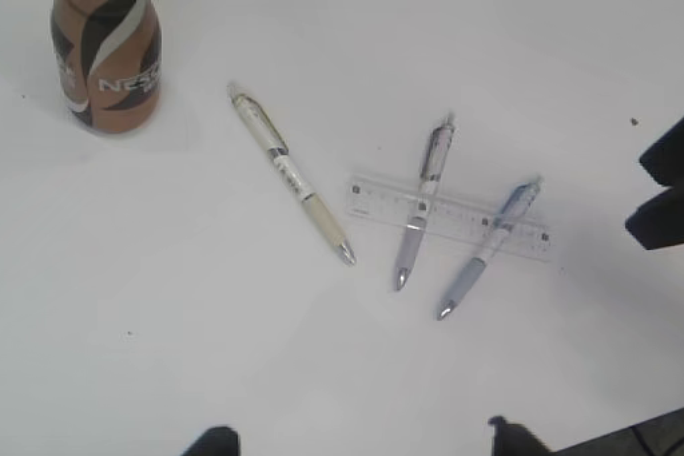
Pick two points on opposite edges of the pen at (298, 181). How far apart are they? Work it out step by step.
Physical size ~ 15.2 cm
Opposite edges: (231, 83), (355, 264)
Size in pixels = sqrt((355 - 231)**2 + (264 - 83)**2) = 219 px
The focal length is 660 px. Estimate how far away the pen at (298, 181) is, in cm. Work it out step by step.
Depth = focal length * physical size / size in pixels = 660 * 15.2 / 219 = 45.8 cm
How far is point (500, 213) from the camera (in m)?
0.499
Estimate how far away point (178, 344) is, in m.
0.407
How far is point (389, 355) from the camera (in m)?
0.447
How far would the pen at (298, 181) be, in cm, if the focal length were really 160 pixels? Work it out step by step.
Depth = focal length * physical size / size in pixels = 160 * 15.2 / 219 = 11.1 cm
